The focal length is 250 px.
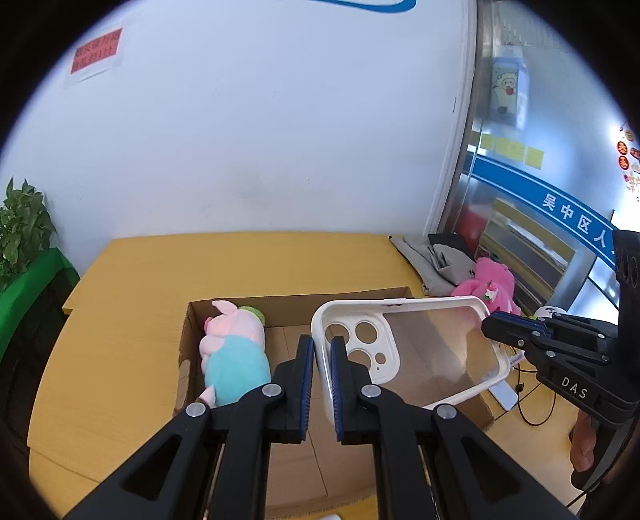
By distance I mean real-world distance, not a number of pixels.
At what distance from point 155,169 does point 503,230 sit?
123.9 cm

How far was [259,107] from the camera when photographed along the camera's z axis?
0.585 m

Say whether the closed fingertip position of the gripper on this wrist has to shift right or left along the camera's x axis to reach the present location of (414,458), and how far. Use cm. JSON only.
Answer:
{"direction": "right", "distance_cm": 2.3}

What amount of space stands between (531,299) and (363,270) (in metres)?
0.629

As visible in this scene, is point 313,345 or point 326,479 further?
point 326,479

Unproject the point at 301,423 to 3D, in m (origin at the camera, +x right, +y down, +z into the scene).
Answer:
(-0.006, 0.046, 0.067)

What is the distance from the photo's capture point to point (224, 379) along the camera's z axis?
271 millimetres

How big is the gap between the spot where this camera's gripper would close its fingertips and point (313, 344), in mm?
18

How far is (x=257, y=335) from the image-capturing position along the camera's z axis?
35.1 centimetres

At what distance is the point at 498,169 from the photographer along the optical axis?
70.0 centimetres

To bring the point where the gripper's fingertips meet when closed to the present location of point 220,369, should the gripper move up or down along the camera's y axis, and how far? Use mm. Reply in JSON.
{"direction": "down", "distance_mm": 81}

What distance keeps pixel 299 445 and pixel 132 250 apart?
2.448 feet

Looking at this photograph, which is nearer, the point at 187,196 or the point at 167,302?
the point at 167,302

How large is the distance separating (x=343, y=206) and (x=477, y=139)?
26.10 inches

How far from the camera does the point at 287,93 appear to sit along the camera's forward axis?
1.896 feet

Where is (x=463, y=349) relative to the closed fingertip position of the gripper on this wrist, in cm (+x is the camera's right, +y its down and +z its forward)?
(11.0, 2.1, 3.1)

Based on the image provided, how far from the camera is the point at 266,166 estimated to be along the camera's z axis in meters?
0.704

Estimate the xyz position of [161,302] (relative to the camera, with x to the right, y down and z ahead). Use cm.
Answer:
(-36.5, 5.8, 47.4)

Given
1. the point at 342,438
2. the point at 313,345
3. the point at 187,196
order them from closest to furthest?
the point at 342,438 < the point at 313,345 < the point at 187,196

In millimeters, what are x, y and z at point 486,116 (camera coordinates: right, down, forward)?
(679, -663, 680)

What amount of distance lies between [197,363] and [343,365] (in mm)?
339

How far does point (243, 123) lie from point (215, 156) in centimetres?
13.1

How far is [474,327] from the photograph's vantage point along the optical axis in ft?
0.551

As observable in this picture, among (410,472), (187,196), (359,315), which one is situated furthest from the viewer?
(187,196)

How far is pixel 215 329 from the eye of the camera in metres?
0.333

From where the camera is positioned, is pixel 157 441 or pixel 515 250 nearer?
pixel 157 441

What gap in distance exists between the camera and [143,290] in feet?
1.613
